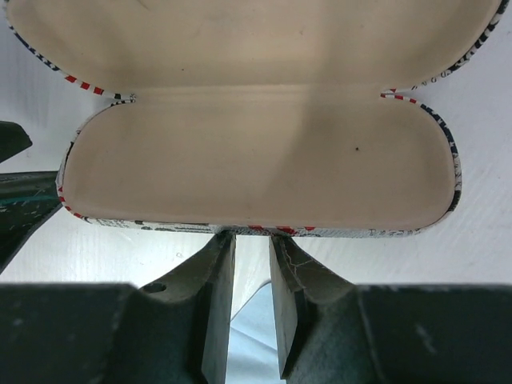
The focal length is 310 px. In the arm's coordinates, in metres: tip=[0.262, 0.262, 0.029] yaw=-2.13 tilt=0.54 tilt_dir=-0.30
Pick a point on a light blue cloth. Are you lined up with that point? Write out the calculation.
Light blue cloth: at (253, 364)
Spot straight below the gripper: (258, 210)
Error right in the picture ≈ -0.003 m
Error up in the picture ≈ -0.119 m
Picture right, in the arm's axes = (cos(yaw), sin(yaw)) = (cos(-2.13), sin(-2.13)) = (-0.531, -0.848)
Picture up, in the arm's axes = (-sin(yaw), cos(yaw)) = (0.848, -0.531)
Move = error right · picture right + error up · picture up = -0.003 · (-0.531, -0.848) + (-0.119) · (0.848, -0.531) = (-0.099, 0.066) m
Target = tip + move = (0.262, 0.262) + (-0.099, 0.066) = (0.163, 0.328) m
Length of the move = √((-0.099)² + 0.066²) = 0.119 m
Lined up (within 0.02 m)? 0.119 ≥ 0.02, so no
